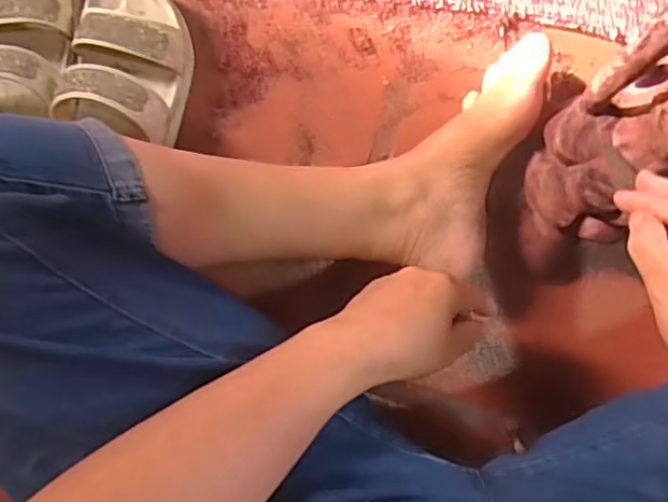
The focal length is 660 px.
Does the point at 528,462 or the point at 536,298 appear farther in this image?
the point at 536,298

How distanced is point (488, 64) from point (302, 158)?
17.8 centimetres

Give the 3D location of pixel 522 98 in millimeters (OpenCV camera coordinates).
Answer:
(139, -113, 496)

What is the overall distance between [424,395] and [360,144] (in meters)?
0.223

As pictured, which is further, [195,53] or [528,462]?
[195,53]

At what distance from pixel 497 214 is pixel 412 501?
270mm

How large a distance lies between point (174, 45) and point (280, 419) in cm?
32.7

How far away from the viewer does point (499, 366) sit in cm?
56.9

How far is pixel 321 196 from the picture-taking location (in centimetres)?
47.8

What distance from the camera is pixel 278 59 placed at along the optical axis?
1.861 feet

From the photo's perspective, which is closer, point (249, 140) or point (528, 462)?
point (528, 462)

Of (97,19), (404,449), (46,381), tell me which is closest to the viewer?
(46,381)

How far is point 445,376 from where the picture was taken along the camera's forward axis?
1.855 feet

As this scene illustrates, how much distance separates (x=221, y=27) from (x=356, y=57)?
0.119m

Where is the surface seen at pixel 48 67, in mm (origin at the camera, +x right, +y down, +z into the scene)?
(-225, -144, 514)

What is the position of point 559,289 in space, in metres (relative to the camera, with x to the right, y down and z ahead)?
(0.188, 0.033, 0.556)

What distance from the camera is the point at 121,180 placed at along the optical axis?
15.04 inches

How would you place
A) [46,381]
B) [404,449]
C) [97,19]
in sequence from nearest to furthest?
[46,381], [404,449], [97,19]

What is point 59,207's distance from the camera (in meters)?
0.361

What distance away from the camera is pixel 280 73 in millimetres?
568

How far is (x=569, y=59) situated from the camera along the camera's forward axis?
567 millimetres

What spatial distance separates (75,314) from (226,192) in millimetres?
129

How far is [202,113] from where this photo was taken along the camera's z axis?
56.4cm
